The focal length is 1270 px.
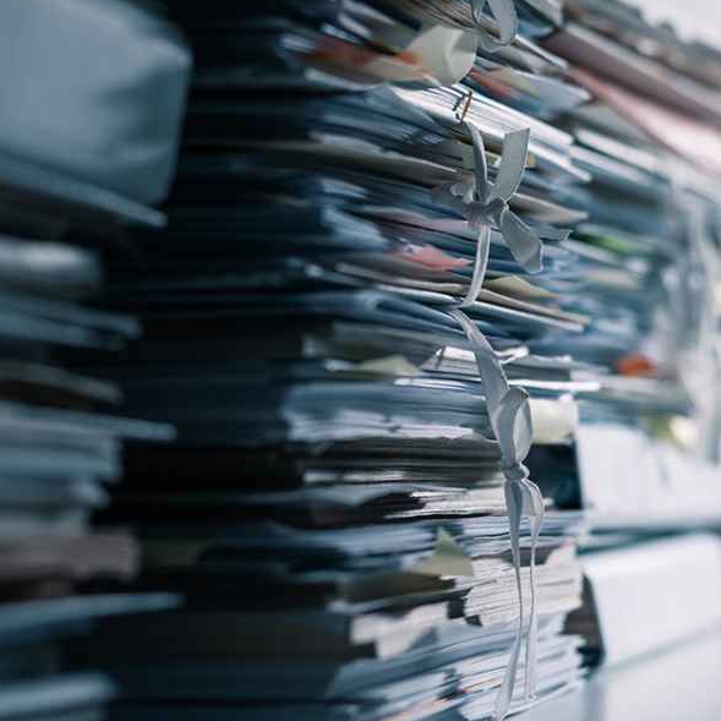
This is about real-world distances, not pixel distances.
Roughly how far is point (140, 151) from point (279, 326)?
0.39 feet

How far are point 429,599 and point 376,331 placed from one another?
0.50ft

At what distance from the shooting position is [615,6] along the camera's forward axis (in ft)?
3.83

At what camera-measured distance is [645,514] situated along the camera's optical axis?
117 centimetres

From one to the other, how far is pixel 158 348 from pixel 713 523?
94cm

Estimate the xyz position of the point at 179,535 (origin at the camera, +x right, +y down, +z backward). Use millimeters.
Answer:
(-91, 88, -631)

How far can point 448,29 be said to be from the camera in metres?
0.72

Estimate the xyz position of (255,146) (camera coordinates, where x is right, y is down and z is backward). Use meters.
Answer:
(-0.06, -0.12, -0.68)

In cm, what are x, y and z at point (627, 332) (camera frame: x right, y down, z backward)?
(24, -3, -115)

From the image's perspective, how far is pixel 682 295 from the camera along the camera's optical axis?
4.22 feet

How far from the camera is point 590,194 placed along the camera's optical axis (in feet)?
3.81

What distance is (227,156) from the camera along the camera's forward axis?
68 cm

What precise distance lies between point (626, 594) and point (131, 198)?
672mm

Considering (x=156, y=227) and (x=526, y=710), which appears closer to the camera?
(x=156, y=227)

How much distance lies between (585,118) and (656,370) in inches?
10.3

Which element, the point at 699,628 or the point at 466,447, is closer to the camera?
the point at 466,447

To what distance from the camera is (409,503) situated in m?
0.71

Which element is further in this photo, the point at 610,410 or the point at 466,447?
the point at 610,410

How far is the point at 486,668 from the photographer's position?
772 mm

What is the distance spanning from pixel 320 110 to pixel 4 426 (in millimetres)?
283

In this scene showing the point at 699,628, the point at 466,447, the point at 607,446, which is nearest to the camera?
the point at 466,447

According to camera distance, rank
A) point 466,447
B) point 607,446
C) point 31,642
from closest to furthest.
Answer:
point 31,642 < point 466,447 < point 607,446

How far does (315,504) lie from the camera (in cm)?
64
